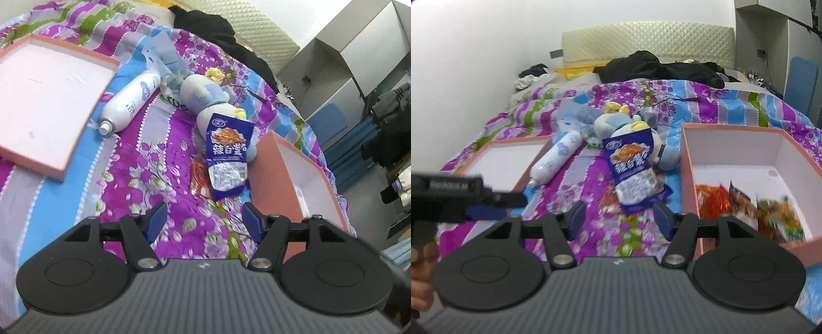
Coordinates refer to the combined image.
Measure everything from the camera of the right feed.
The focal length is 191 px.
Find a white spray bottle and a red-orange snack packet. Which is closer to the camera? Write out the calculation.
White spray bottle: pixel (556, 161), depth ~ 48.4 cm
Red-orange snack packet: pixel (610, 198), depth ~ 39.9 cm
Comparison: 39.9 < 48.4
Closer to the camera: red-orange snack packet
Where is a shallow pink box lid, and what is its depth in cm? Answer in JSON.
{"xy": [522, 177], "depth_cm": 44.2}
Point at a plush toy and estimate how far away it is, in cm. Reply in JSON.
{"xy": [629, 128], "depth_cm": 44.8}
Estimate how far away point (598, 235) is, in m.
0.306
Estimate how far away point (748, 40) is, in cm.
138.1
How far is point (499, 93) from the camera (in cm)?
149.0
